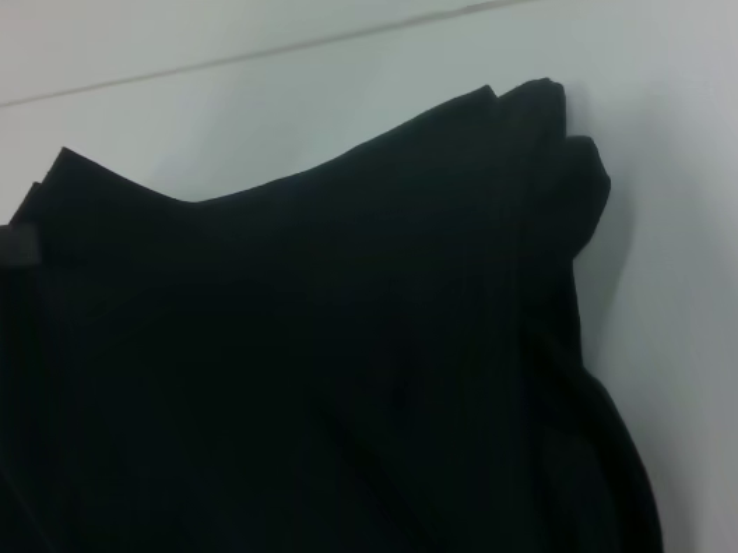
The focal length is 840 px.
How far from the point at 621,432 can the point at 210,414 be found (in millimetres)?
135

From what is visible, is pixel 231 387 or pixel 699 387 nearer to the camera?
pixel 699 387

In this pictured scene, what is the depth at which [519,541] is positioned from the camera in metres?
0.22

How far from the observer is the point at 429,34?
0.40 metres

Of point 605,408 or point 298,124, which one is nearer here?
point 605,408

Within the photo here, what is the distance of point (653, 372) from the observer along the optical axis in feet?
0.81

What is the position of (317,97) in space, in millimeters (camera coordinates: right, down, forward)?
(-26, -91, 426)

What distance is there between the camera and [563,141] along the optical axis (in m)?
0.31

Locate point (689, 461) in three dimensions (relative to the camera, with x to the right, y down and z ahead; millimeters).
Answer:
(85, 49, 229)

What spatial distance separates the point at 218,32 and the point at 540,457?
15.06 inches

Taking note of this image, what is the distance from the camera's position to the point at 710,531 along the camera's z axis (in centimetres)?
21.7

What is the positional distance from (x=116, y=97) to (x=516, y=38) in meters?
0.30

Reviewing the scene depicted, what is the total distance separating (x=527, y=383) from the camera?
0.25 meters

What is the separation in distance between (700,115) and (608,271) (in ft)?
0.22

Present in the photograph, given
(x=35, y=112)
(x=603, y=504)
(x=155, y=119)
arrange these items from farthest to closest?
(x=35, y=112) > (x=155, y=119) > (x=603, y=504)

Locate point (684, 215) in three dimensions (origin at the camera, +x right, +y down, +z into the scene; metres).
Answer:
(0.100, -0.019, 0.272)

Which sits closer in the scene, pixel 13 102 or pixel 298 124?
pixel 298 124

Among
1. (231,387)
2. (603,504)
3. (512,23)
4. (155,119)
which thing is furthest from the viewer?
(155,119)

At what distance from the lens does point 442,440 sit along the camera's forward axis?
25.2 centimetres

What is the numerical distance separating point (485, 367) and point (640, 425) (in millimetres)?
46

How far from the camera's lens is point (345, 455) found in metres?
0.27

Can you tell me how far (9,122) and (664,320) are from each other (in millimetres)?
540

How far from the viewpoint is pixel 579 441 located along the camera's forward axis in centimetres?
23.5
